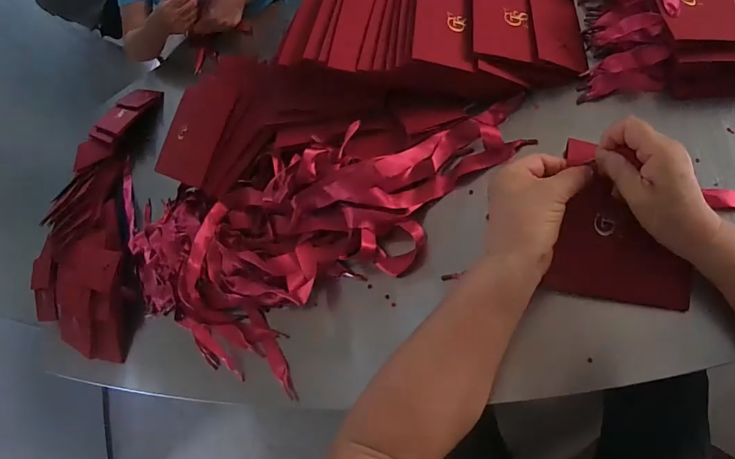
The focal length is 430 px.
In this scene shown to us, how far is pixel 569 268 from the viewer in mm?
365

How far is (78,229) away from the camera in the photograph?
0.699 m

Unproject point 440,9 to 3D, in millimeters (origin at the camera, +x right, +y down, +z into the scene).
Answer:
(74, -252, 438)

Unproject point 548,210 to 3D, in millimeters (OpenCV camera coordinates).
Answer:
(141, -15, 314)

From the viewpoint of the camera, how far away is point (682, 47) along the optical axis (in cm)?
33.0

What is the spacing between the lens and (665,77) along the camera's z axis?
36.1 cm

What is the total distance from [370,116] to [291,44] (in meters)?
0.135

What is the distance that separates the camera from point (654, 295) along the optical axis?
1.033 ft

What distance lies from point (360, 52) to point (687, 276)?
0.401 metres

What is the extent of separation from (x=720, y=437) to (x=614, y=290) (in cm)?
97.1

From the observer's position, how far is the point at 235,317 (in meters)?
0.514

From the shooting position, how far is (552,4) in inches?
17.34

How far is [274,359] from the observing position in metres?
0.469

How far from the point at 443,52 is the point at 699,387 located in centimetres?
49.0

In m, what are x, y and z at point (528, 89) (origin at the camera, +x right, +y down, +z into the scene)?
(0.174, -0.158, 0.435)

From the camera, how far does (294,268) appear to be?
1.531 feet
